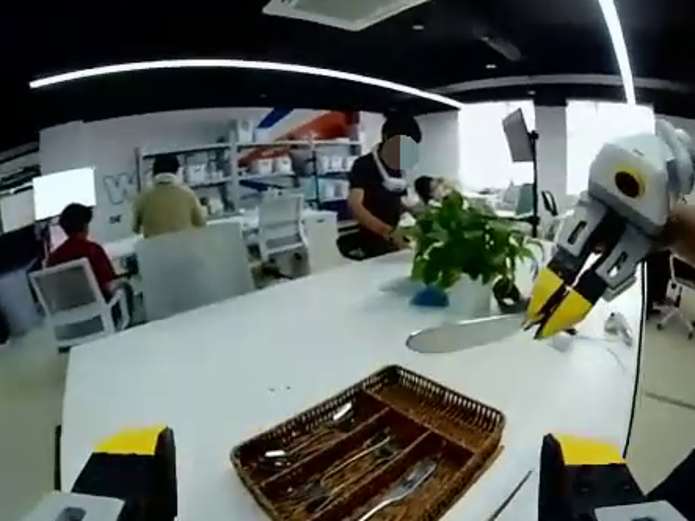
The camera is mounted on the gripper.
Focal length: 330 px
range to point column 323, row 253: 11.2 ft.
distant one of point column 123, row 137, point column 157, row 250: Point column 123, row 137.
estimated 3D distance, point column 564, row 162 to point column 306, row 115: 15.5 ft.
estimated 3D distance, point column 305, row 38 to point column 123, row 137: 10.8 ft.
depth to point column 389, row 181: 5.6 ft.
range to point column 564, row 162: 14.7 ft.
